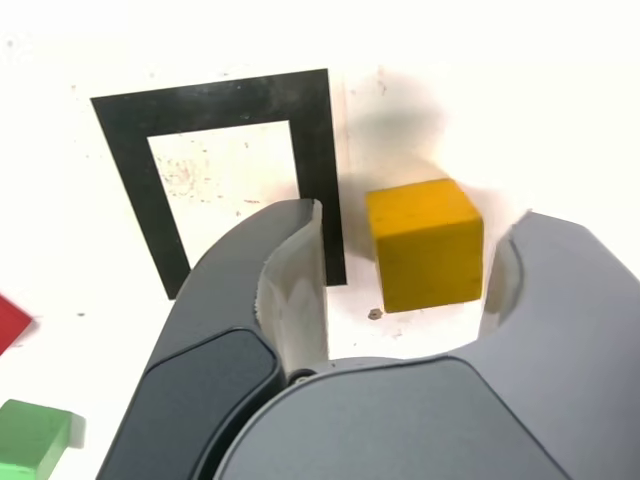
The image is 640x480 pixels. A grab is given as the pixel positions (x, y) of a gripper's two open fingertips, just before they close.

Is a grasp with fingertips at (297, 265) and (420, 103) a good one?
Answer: No

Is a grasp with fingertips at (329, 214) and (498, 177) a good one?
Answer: Yes

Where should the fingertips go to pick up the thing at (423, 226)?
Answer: [[346, 243], [486, 219]]

